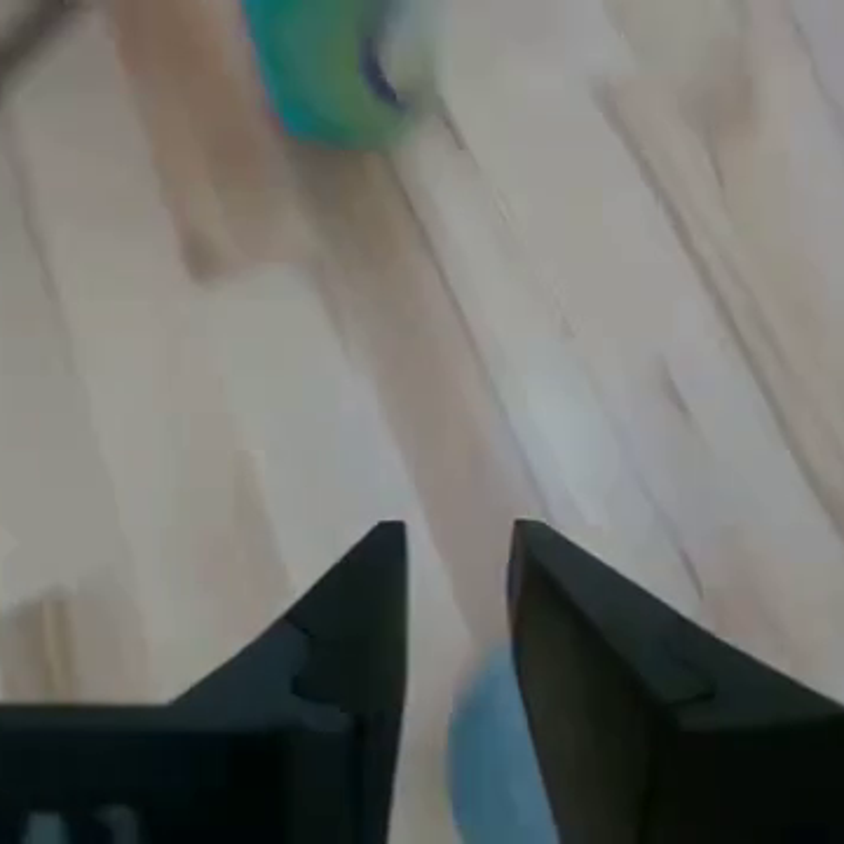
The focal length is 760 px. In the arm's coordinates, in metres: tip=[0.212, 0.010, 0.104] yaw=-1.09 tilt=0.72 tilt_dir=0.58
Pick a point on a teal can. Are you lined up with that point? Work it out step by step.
Teal can: at (320, 66)
Going straight down, the gripper lands at: (466, 629)
Error right in the picture ~ -0.042 m
Error up in the picture ~ 0.168 m
Picture right, in the arm's axes = (cos(yaw), sin(yaw)) = (cos(-1.09), sin(-1.09)) = (0.462, -0.887)
Picture up, in the arm's axes = (-sin(yaw), cos(yaw)) = (0.887, 0.462)
Move = error right * picture right + error up * picture up = -0.042 * (0.462, -0.887) + 0.168 * (0.887, 0.462) = (0.130, 0.115) m
New position = tip + move = (0.212, 0.010) + (0.130, 0.115) = (0.342, 0.125) m
Length of the move = sqrt(0.130**2 + 0.115**2) = 0.174 m
Lined up (within 0.02 m)? 0.174 >= 0.02, so no
